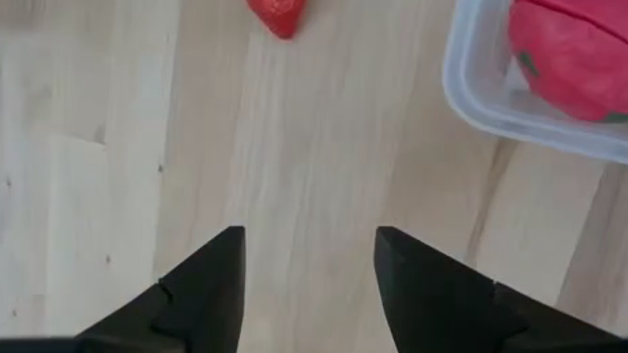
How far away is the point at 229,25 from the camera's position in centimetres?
24.7

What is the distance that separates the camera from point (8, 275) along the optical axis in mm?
333

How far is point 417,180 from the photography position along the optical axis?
0.239m

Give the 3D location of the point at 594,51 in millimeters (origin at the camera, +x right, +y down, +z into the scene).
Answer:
(102, -46, 170)

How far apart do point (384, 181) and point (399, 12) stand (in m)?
0.087

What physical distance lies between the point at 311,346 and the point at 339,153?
12.3 centimetres

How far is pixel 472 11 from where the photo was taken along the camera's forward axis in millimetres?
171

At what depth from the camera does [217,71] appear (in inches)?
10.03

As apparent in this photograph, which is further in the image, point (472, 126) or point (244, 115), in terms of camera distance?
point (244, 115)

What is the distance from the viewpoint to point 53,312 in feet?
1.075

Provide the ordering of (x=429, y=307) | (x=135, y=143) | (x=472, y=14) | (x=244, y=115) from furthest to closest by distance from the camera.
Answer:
1. (x=135, y=143)
2. (x=244, y=115)
3. (x=472, y=14)
4. (x=429, y=307)

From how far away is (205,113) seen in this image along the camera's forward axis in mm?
262

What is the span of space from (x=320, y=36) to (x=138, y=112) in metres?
0.127

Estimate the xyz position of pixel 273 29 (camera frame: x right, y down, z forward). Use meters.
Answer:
(-0.022, -0.077, 0.229)

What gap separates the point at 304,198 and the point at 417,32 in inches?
4.22

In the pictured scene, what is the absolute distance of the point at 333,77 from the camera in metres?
0.239

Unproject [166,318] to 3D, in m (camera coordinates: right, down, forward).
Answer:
(-0.021, 0.020, 0.061)

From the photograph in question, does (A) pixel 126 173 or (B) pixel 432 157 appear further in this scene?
(A) pixel 126 173

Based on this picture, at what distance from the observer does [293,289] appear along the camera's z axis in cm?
27.1

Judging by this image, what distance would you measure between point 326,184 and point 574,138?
0.121 meters

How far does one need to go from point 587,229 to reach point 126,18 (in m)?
0.280

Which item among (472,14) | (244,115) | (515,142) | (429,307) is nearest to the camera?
(429,307)

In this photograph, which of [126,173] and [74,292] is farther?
[74,292]
